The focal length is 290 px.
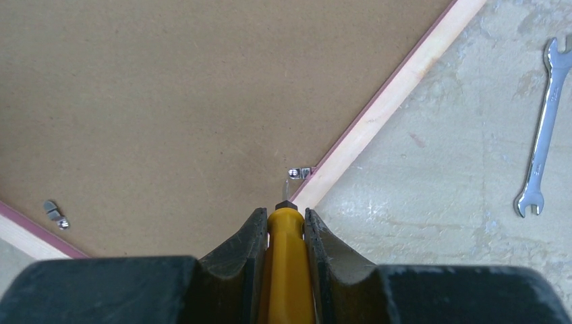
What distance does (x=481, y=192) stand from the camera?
0.228 meters

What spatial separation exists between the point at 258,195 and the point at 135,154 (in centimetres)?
8.8

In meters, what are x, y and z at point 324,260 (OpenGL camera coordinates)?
(0.009, -0.026, -0.082)

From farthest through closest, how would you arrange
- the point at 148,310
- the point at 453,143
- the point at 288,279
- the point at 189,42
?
the point at 453,143, the point at 189,42, the point at 288,279, the point at 148,310

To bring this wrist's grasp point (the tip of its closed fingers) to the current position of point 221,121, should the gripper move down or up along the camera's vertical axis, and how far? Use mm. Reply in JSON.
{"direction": "up", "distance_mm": 56}

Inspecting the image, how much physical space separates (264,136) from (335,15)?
0.091 meters

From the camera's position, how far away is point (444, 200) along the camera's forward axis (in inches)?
8.95

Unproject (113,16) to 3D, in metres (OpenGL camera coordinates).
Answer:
(-0.112, 0.094, -0.182)

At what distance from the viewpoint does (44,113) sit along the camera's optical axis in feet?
0.622

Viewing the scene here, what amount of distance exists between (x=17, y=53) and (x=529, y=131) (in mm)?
360

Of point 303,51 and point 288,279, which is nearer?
point 288,279

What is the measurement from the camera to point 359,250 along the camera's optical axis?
23.1cm

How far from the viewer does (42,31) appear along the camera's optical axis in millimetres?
182

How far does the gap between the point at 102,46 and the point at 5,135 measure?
89mm

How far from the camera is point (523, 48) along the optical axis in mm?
209

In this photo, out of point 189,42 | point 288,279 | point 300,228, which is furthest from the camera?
point 189,42

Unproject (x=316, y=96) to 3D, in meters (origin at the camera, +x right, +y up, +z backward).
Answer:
(0.017, 0.047, -0.198)

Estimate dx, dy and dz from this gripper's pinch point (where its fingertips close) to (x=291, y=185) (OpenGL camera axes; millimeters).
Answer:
(2, 13, -60)

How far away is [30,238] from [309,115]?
0.208m

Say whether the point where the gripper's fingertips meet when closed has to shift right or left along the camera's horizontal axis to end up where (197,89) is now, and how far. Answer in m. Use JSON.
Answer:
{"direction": "left", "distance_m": 0.060}

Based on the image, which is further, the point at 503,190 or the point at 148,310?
the point at 503,190

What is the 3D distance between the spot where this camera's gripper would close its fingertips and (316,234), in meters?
0.043

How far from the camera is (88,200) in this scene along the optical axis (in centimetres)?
20.2

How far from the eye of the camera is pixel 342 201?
223 mm

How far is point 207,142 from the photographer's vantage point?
199 mm

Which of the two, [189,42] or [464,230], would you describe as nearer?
[189,42]

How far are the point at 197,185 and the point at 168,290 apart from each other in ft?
0.574
